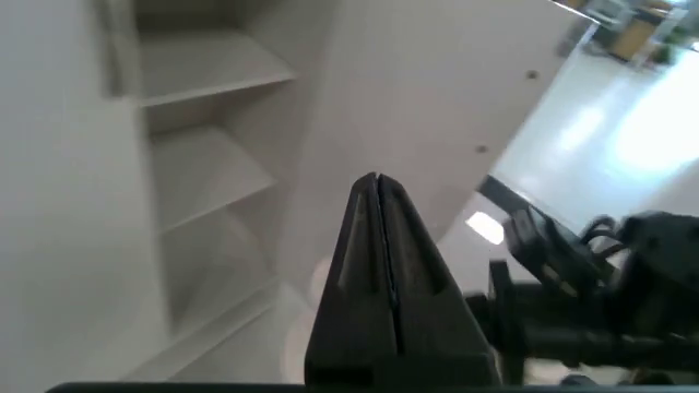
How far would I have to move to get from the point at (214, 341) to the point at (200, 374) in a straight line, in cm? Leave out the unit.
6.4
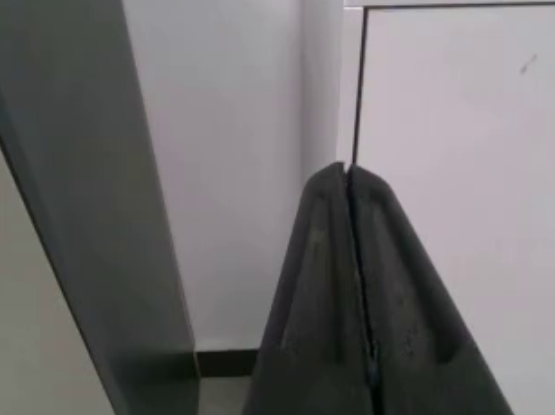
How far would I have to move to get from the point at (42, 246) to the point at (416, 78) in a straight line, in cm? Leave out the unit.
23.4
